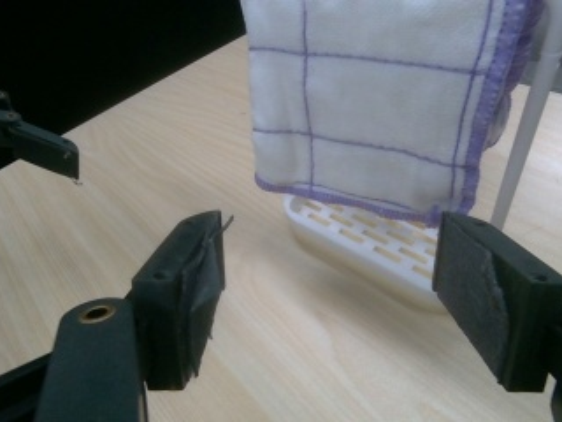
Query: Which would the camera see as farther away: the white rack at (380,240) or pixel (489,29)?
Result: the white rack at (380,240)
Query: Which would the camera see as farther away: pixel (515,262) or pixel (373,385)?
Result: pixel (373,385)
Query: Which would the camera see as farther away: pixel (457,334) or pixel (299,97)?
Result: pixel (457,334)
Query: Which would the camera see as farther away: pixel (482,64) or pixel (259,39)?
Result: pixel (259,39)
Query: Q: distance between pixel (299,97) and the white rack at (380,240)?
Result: 0.134m
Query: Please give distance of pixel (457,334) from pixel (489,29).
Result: 0.182m
